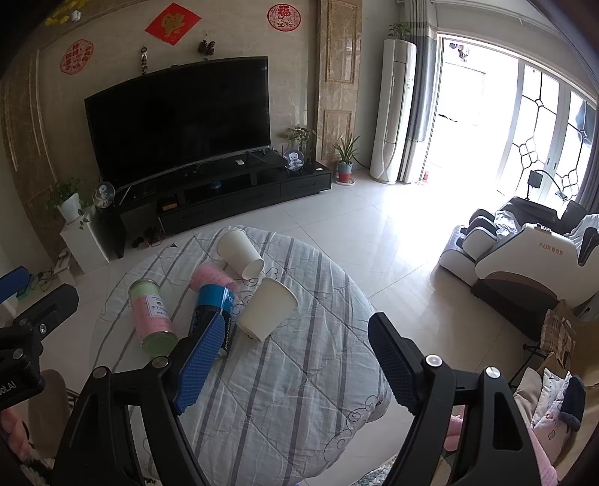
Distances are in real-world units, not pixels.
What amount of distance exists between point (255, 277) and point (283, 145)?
2.017 metres

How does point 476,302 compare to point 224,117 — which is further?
point 224,117

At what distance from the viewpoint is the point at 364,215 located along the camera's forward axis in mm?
1944

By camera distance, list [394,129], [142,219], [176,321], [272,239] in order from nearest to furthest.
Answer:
[176,321] < [272,239] < [142,219] < [394,129]

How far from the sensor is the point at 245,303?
41.6 cm

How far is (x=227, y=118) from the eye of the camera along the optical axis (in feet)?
5.023

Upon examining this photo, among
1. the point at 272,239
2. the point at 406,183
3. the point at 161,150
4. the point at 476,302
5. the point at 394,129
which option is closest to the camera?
the point at 272,239

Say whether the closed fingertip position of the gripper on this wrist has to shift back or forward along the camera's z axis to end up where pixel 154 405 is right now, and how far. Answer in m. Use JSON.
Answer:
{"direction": "back", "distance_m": 0.079}

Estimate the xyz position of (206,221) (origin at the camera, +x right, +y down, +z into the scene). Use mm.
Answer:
(-724, -286, 1779)

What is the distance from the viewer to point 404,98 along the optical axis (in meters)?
1.804

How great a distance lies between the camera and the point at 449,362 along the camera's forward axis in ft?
3.203

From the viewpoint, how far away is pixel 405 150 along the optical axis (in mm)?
2313

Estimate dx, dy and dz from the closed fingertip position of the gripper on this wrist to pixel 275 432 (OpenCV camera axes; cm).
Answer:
(-2.8, 20.8, 12.1)

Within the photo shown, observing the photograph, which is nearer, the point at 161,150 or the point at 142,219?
the point at 161,150

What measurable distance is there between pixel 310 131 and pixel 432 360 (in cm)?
235.6

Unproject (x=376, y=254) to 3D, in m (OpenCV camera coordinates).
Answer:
(0.589, -0.017, 1.597)

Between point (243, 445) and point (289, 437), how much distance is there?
0.066 m

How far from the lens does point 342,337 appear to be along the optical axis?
365 mm

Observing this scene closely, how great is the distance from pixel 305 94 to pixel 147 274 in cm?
219.9

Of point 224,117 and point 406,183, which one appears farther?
point 406,183

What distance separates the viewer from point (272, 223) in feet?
6.001

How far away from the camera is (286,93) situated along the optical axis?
1774 millimetres

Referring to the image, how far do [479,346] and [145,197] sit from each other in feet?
8.160

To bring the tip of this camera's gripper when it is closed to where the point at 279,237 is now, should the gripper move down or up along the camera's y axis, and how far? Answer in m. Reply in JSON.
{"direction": "up", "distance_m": 0.082}

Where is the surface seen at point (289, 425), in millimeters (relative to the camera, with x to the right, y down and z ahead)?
(-8, 237, 259)

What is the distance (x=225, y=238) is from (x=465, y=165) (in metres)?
3.512

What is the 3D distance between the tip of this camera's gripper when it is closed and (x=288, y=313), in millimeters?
247
